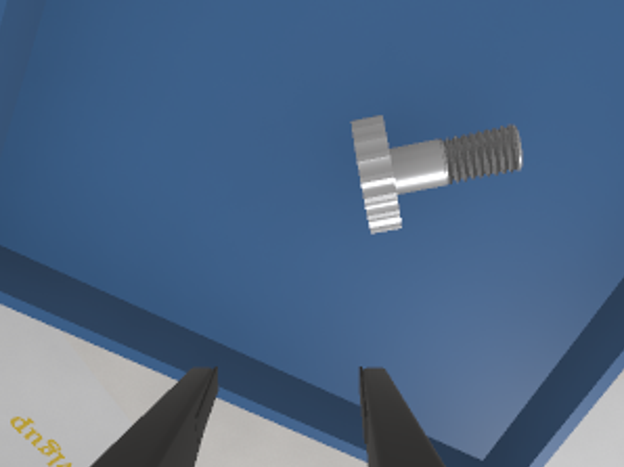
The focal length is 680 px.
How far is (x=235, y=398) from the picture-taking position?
0.627 feet

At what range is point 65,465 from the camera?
23.4 centimetres

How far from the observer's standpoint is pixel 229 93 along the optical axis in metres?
0.186

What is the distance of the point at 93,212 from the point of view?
198 mm

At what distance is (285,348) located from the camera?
0.691ft

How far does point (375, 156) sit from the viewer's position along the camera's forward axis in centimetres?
16.3
